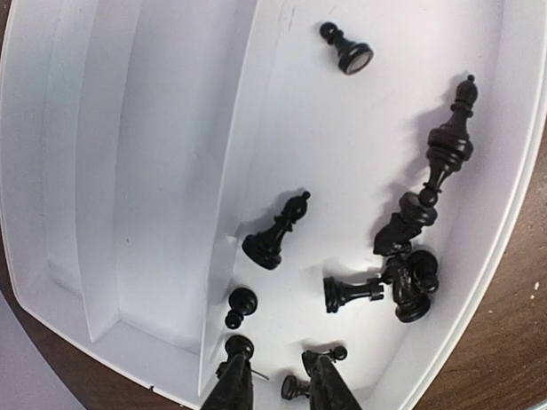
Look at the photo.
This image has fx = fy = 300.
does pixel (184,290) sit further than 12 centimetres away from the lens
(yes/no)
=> yes
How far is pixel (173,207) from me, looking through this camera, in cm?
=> 15.3 centimetres or so.
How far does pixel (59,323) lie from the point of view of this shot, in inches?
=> 6.4 inches from the camera.
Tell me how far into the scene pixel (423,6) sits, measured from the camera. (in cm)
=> Its depth is about 10.0 centimetres.
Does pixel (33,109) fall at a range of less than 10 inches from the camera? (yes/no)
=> yes
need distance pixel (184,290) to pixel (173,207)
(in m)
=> It's about 0.050 metres.
